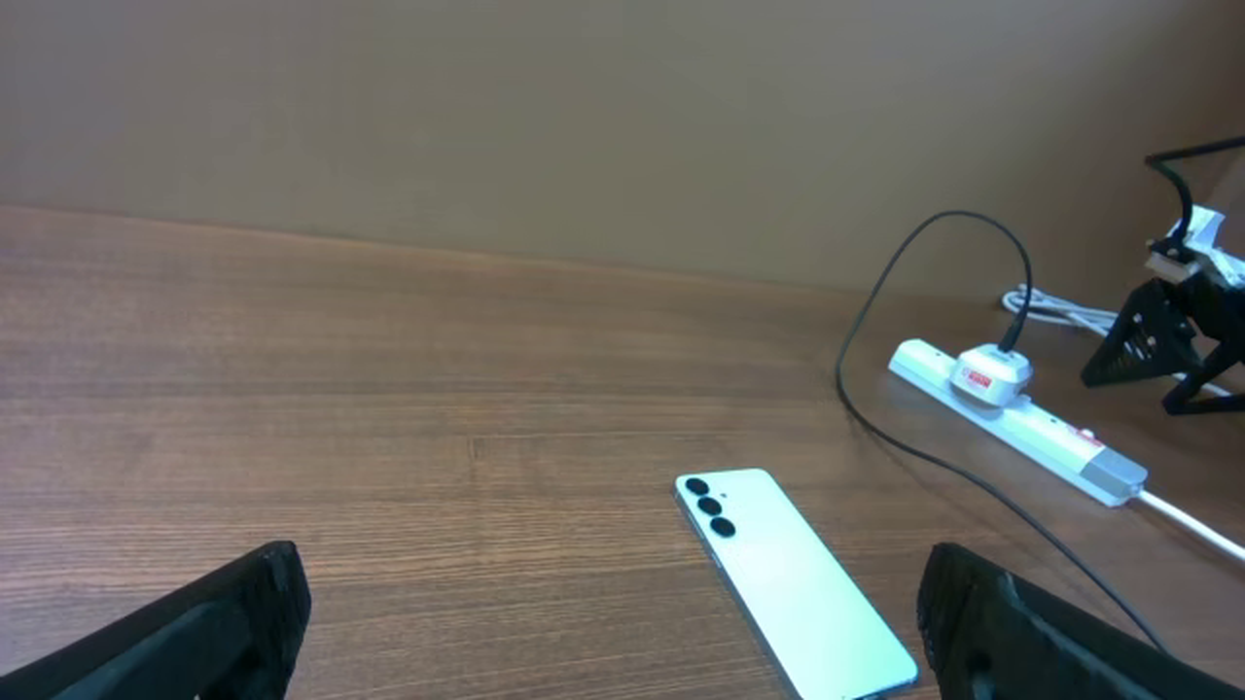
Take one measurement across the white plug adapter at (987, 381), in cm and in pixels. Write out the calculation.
Actual span ≈ 4.4 cm
Edge pixels: (978, 400), (1002, 353)
Apparent span = √((1002 − 978)² + (400 − 353)²) = 53 px
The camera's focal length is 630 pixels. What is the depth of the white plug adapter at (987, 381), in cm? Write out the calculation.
Distance = focal length × actual span ÷ apparent span = 630 × 4.4 ÷ 53 = 52.3 cm
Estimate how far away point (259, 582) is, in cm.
8.1
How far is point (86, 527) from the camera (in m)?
0.27
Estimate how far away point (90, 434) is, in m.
0.31
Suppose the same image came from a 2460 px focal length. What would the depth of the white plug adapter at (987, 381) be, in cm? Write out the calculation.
Distance = focal length × actual span ÷ apparent span = 2460 × 4.4 ÷ 53 = 204.2 cm
